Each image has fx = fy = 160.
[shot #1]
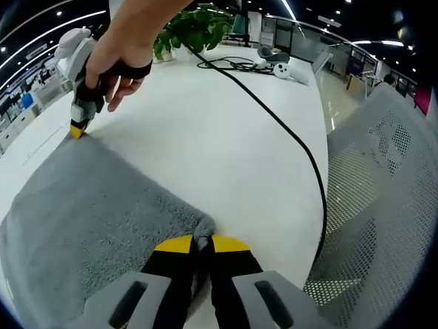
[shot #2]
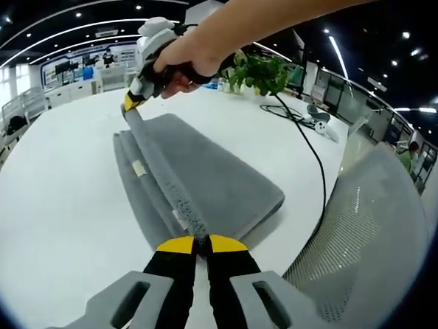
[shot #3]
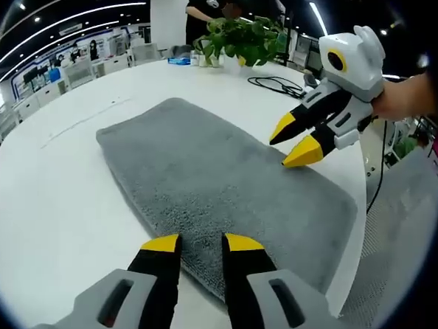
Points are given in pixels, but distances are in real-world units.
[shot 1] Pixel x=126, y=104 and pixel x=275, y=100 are 13.9 inches apart.
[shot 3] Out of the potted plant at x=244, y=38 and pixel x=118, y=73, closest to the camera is the potted plant at x=244, y=38.
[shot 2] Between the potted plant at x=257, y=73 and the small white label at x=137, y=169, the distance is 29.4 inches.
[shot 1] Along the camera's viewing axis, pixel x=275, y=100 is 12.8 inches out.
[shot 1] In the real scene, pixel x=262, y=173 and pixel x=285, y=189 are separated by 1.3 inches, point to point.
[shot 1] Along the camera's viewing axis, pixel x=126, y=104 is 12.1 inches out.
